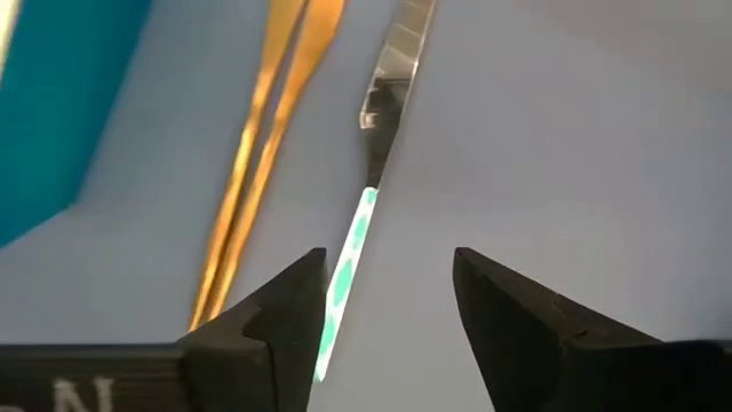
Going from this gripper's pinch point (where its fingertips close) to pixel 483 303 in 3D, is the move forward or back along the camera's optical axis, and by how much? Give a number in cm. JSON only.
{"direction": "back", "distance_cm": 2.1}

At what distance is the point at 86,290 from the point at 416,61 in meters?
0.245

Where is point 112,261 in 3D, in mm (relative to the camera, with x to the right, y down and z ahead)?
(-155, 37, 228)

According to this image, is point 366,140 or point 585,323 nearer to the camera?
point 585,323

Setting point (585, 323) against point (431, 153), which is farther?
point (431, 153)

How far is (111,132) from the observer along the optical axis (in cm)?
20.1

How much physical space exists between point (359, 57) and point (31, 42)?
126 mm

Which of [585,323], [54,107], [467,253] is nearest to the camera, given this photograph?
[585,323]

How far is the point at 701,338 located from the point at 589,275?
80 mm

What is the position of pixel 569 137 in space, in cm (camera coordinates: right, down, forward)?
(10.3, -3.2, 18.5)

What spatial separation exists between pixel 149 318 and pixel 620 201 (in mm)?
287

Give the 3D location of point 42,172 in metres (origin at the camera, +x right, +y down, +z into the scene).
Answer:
(-0.150, -0.014, 0.172)

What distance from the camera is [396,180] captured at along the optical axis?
0.651ft

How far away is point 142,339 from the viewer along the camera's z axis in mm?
246

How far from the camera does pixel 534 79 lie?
0.178 m

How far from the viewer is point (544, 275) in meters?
0.209

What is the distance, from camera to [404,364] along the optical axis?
0.775 ft

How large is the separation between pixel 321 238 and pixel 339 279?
1.08 inches

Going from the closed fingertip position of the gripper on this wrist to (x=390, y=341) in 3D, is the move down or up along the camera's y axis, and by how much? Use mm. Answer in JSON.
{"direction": "down", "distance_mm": 68}

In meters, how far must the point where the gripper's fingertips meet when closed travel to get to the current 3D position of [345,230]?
0.102

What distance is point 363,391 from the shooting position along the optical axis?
246 millimetres

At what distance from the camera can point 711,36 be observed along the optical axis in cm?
16.6

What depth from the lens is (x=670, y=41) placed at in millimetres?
168

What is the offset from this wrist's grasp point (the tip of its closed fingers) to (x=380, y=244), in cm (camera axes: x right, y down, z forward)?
(-0.1, 0.5, 10.2)

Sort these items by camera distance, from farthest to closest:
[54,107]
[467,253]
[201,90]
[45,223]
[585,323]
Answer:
[45,223] > [201,90] > [54,107] > [467,253] > [585,323]

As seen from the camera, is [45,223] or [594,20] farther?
[45,223]

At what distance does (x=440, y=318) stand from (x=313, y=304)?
158mm
